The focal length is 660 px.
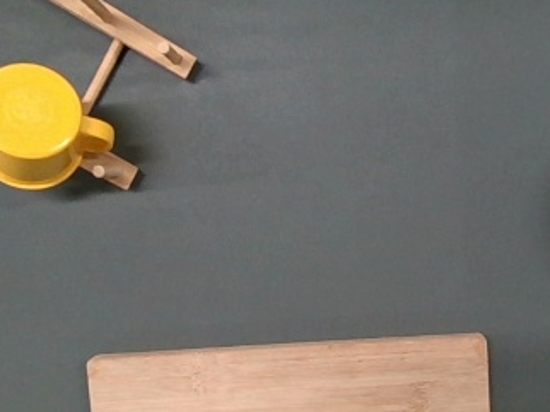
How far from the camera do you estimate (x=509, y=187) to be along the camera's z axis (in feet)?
1.731

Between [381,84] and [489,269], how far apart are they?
0.174m

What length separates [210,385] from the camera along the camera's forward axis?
543 millimetres

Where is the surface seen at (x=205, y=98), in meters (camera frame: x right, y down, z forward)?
(-0.055, -0.086, 0.551)

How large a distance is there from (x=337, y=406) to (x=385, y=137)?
0.222 m

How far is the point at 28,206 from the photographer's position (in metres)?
0.566

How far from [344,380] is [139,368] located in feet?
0.555

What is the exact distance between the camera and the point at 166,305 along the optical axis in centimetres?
55.7

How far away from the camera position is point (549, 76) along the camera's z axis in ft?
1.717

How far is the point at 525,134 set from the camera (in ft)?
1.726

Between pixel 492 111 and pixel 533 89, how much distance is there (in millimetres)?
37

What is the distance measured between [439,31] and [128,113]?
10.22 inches

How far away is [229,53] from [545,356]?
0.359 metres

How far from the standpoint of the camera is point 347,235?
21.30 inches

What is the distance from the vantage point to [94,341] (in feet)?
1.848

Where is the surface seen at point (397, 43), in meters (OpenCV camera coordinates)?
(0.099, -0.130, 0.535)

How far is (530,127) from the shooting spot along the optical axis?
1.724 ft

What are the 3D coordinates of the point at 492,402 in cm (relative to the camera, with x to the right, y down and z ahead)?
(18.2, 16.4, 53.0)
